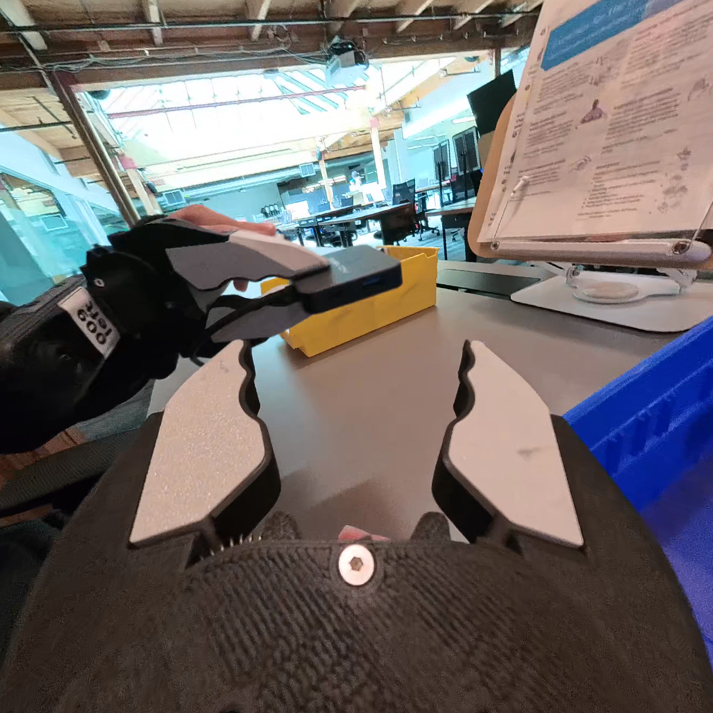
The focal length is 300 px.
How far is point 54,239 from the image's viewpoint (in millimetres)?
4433

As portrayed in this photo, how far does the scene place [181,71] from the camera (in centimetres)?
395.4

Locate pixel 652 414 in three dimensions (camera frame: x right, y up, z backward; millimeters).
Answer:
(155, -30, -157)

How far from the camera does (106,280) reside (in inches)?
7.33

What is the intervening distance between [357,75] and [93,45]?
3.349 meters

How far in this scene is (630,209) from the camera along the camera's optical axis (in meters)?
0.308

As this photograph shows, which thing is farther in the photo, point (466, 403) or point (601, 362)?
point (601, 362)

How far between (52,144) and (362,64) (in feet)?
16.799

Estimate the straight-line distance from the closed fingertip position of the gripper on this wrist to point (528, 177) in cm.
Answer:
41.9

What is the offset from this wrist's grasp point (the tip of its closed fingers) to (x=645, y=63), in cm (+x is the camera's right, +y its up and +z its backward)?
(29.7, 29.3, -16.3)

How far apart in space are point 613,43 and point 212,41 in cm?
579.2

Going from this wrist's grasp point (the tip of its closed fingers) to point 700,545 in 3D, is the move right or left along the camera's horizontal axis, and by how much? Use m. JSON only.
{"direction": "right", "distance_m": 0.188}

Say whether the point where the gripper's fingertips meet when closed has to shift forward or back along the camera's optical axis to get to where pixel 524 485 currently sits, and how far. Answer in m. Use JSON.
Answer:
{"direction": "back", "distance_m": 0.078}

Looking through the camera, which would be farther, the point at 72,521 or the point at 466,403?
the point at 466,403

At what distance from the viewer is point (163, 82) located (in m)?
3.983

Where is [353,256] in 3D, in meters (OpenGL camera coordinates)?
(-0.002, 0.063, -0.189)

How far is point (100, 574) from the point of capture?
52 millimetres

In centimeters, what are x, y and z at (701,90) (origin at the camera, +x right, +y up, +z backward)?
(31.6, 24.3, -27.4)

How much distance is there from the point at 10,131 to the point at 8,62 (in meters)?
1.447

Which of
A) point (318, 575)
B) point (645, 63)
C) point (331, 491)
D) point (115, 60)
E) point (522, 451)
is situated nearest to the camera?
point (318, 575)

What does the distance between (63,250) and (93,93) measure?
2.171 metres

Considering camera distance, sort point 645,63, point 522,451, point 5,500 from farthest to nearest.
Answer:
point 5,500 > point 645,63 > point 522,451

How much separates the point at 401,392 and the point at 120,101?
652.6 centimetres

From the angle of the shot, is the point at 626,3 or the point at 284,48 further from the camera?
the point at 284,48

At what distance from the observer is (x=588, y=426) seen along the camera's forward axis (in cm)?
13.5

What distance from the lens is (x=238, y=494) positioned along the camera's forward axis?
2.55 inches

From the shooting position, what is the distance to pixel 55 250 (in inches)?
172.54
